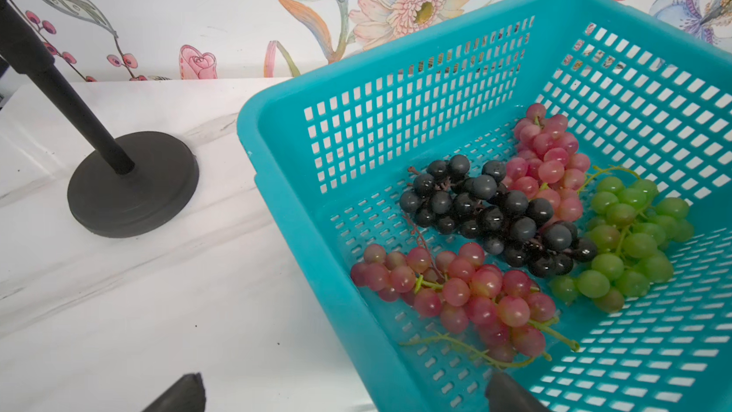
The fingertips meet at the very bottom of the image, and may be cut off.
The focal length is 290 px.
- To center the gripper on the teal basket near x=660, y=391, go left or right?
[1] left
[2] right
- [2] right
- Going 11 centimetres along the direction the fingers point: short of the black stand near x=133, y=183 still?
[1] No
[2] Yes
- [2] Yes
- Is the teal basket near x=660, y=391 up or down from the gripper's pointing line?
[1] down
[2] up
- [1] down
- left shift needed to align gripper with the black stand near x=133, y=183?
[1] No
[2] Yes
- [2] Yes
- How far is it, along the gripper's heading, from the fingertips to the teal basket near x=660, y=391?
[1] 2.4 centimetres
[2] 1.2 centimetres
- [1] 2.4 centimetres
